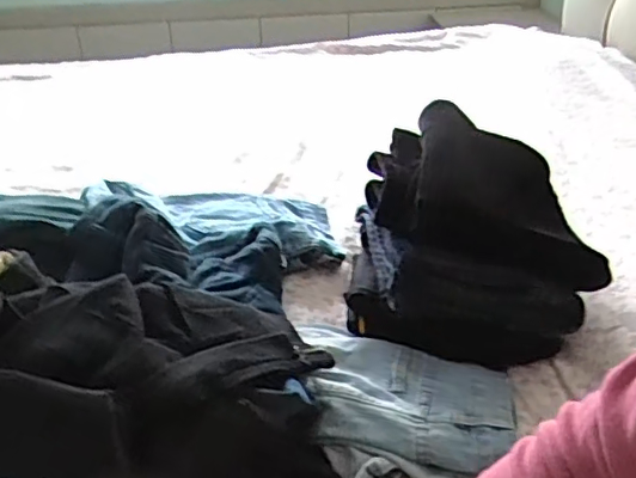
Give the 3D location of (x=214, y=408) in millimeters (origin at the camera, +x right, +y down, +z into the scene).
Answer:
(-88, 144, 580)

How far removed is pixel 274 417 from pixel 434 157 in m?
0.333

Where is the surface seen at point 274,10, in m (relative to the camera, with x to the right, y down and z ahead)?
(-0.145, -0.763, 2.271)

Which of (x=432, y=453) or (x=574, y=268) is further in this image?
(x=574, y=268)

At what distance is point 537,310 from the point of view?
73.0 centimetres

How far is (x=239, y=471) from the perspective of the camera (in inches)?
22.67

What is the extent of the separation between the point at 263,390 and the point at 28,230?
0.365 metres

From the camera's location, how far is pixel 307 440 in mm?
641

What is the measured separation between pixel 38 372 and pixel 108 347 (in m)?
0.065

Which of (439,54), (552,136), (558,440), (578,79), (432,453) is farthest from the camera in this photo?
(439,54)

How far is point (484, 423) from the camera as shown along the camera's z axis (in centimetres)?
66.3

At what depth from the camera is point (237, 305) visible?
2.343ft

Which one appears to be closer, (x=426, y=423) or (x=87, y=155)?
(x=426, y=423)

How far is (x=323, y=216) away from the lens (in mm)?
1063

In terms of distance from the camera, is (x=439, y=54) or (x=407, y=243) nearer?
(x=407, y=243)

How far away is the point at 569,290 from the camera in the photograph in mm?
724

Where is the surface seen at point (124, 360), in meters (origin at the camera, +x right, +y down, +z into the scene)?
(-0.162, 0.102, 0.572)

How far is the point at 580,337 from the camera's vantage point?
0.789 metres

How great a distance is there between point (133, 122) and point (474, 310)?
1423 mm

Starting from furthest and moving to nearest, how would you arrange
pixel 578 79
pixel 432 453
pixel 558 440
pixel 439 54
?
pixel 439 54, pixel 578 79, pixel 432 453, pixel 558 440

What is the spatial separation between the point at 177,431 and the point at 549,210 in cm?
47.5

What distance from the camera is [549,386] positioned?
77.3cm

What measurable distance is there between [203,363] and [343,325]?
0.293 meters
